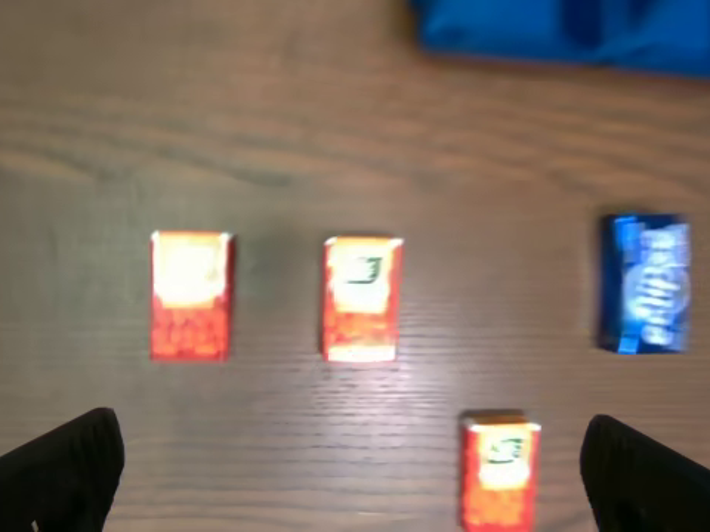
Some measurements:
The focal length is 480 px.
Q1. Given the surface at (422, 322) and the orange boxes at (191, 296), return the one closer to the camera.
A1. the orange boxes at (191, 296)

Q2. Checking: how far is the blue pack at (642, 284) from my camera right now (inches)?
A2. 10.3 inches

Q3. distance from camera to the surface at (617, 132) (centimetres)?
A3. 28.3 centimetres

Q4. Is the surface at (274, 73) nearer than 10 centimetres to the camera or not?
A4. no

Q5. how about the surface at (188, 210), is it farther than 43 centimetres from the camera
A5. no

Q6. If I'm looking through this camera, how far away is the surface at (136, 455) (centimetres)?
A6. 23.8 centimetres

